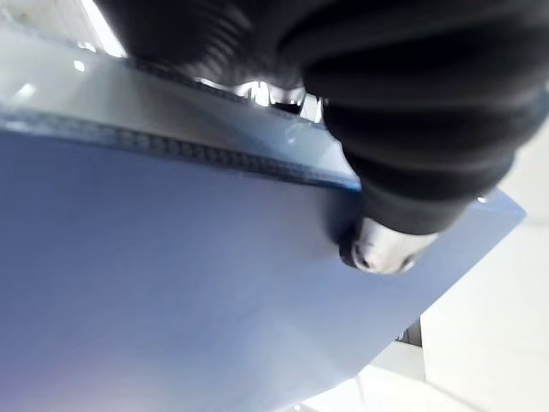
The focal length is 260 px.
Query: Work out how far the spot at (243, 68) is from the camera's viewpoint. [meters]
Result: Depth: 0.061 meters.
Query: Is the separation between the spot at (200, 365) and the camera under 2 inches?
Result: no
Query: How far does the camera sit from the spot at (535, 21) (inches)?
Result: The spot at (535, 21) sits about 1.3 inches away.
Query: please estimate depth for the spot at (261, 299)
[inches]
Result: Roughly 3.4 inches from the viewpoint.
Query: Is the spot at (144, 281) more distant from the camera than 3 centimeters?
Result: yes
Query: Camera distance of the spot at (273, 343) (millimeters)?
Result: I'd estimate 110 millimeters.
